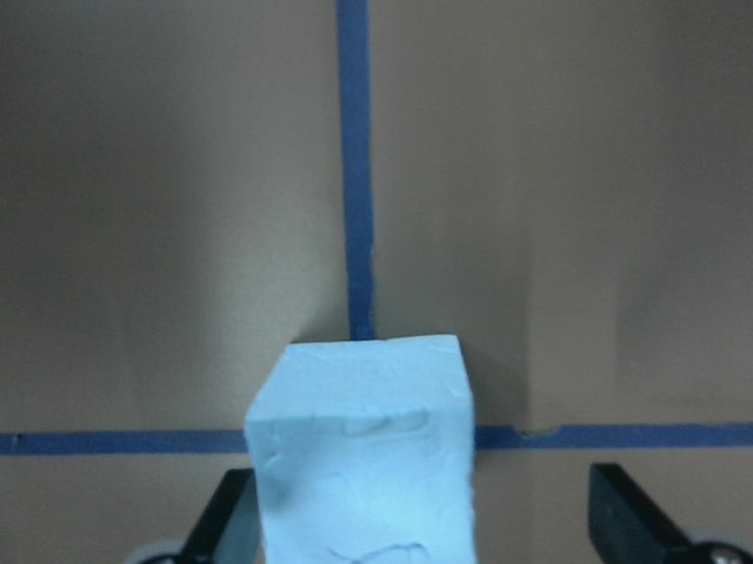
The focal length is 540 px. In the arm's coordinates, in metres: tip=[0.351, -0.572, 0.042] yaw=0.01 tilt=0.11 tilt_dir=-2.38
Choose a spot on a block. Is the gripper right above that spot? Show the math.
Block: at (359, 425)
Where the gripper would land: (420, 482)
Error right in the image ≈ -0.016 m
Error up in the image ≈ 0.026 m
Image right, in the arm's axes = (cos(yaw), sin(yaw)) = (cos(0.01), sin(0.01)) = (1.000, 0.010)
Image up, in the arm's axes = (-sin(yaw), cos(yaw)) = (-0.010, 1.000)
Move = error right · image right + error up · image up = -0.016 · (1.000, 0.010) + 0.026 · (-0.010, 1.000) = (-0.016, 0.026) m
Target = tip + move = (0.351, -0.572) + (-0.016, 0.026) = (0.335, -0.546) m
Distance to move = √((-0.016)² + 0.026²) = 0.031 m
Lined up (within 0.02 m)? 0.031 ≥ 0.02, so no
